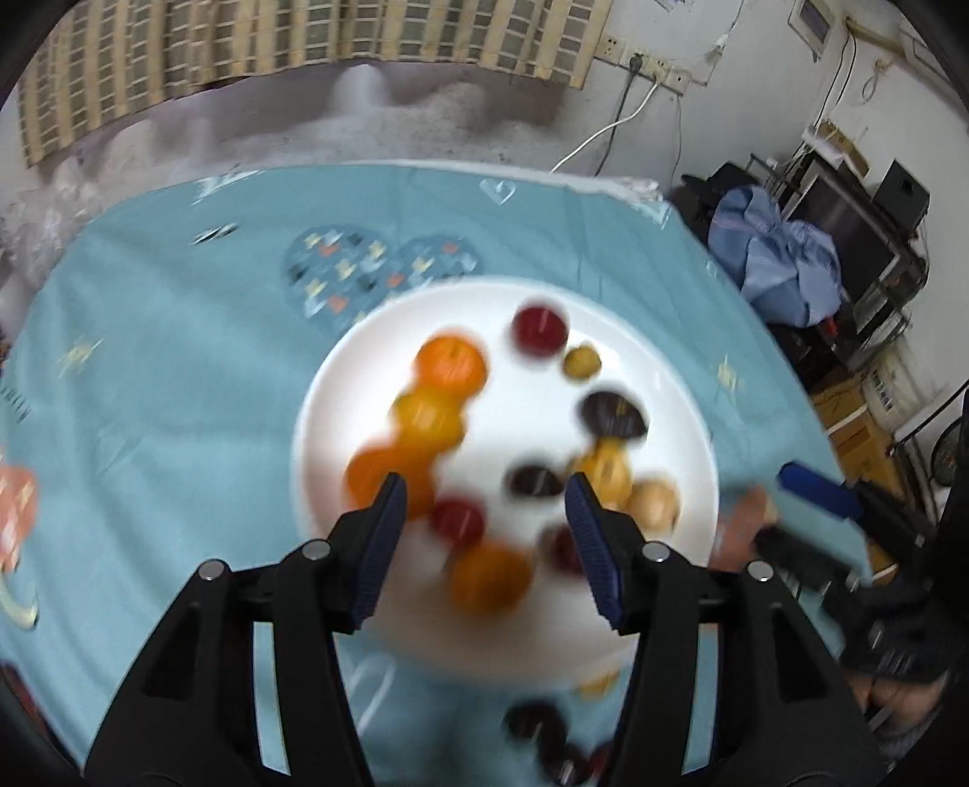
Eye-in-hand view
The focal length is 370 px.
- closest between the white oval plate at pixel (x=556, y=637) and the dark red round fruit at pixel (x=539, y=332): the white oval plate
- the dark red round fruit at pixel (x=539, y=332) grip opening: 3.8 cm
